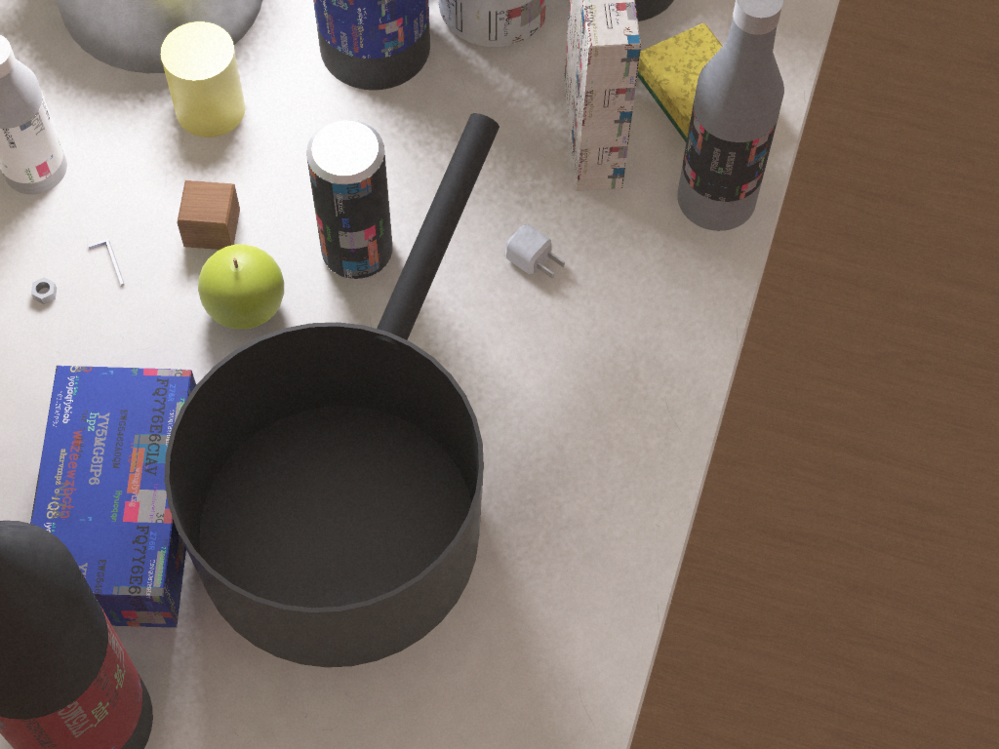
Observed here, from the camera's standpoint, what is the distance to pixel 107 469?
1.158 metres

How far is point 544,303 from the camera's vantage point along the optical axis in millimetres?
1287

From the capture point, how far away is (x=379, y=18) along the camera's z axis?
129.8 cm

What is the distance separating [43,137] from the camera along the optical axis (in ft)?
4.202

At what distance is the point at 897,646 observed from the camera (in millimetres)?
2148

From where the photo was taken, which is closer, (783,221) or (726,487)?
(726,487)

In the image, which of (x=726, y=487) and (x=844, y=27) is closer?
(x=726, y=487)

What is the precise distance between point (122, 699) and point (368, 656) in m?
0.170

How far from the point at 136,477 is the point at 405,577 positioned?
19.1 cm

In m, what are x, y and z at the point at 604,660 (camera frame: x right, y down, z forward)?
(0.069, 0.190, 1.163)

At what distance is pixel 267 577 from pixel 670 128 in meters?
0.472

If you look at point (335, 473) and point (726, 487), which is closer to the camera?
point (335, 473)

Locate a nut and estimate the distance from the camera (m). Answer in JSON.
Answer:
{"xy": [42, 285], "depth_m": 1.286}

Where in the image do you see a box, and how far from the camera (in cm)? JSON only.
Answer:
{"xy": [601, 89], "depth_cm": 122.0}

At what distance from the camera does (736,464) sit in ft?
7.410

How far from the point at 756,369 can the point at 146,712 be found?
4.419 ft

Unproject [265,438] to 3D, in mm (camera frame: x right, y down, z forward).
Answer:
(-164, 45, 1231)

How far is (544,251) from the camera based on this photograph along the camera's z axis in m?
1.283

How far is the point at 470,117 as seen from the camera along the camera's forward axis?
3.910 ft
